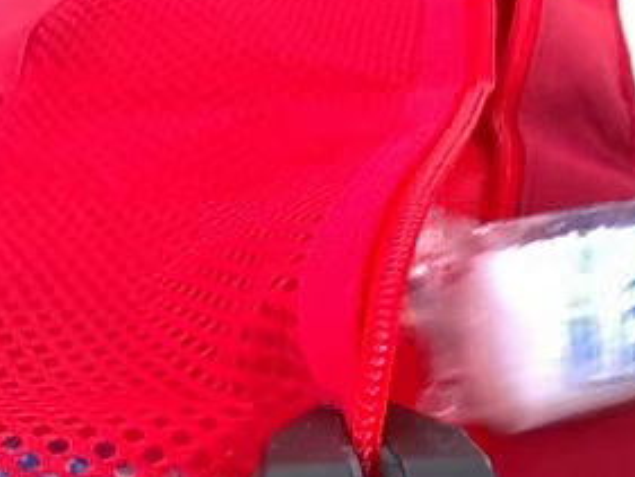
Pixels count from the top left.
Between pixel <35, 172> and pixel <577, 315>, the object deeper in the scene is pixel <35, 172>.
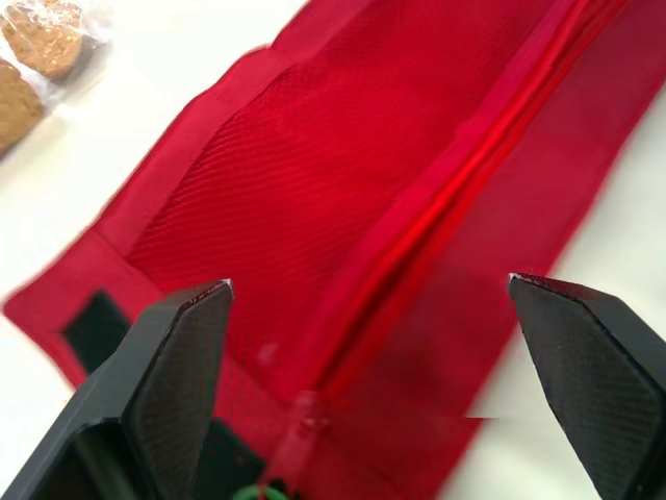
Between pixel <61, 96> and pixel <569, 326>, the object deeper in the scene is pixel <61, 96>.
